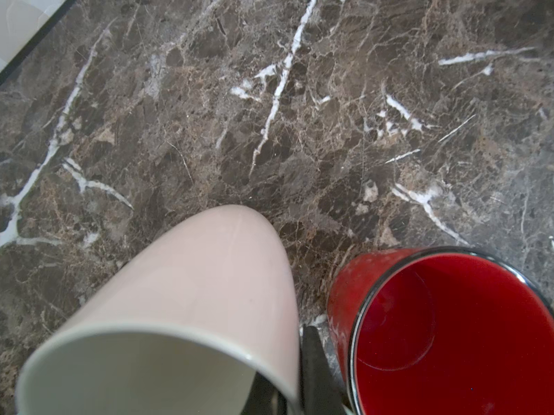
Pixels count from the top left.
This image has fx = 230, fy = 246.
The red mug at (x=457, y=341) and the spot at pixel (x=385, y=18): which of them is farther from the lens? The spot at pixel (x=385, y=18) is farther.
